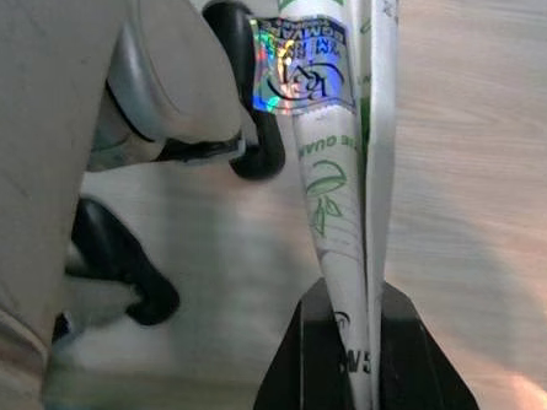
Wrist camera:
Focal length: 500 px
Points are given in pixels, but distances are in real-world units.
- point <514, 355> → point <134, 227> length: 0.556 meters.
- Euclidean the floor seen at <527, 123>–point <161, 322>: 0.526 meters.
- point <505, 257> depth value: 0.646 meters.
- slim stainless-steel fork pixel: Slim stainless-steel fork not visible.
